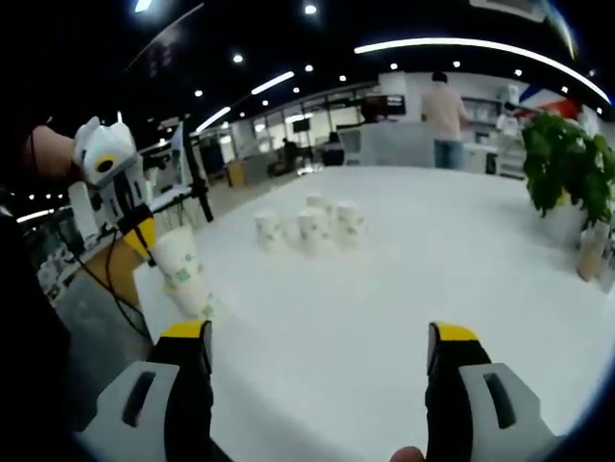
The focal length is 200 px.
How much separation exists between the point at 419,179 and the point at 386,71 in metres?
5.16

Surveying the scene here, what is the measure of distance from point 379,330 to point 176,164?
847 millimetres

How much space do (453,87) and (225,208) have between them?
221.89 inches

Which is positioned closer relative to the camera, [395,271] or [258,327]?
[258,327]

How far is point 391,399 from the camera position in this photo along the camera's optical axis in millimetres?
136

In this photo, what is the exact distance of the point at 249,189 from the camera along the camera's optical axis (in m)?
4.69

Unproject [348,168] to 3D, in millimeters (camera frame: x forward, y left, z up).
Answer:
(1145, -181, 385)

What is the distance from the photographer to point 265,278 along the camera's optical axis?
0.35 m

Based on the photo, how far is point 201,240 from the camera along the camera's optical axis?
1.860 feet

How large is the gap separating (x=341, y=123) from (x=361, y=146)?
463.4 centimetres

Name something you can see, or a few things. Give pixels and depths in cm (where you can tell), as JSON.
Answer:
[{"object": "person", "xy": [443, 117], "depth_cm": 164.0}, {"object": "leafy potted plant", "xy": [565, 173]}]

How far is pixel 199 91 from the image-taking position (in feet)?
10.56

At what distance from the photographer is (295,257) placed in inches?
15.48

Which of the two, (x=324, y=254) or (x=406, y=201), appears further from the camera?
(x=406, y=201)

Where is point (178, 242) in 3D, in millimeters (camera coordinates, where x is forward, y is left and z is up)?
(200, 163, -9)

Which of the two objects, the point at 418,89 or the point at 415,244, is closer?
the point at 415,244

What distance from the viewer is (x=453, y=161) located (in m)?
1.79

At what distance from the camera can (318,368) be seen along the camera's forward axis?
0.19m
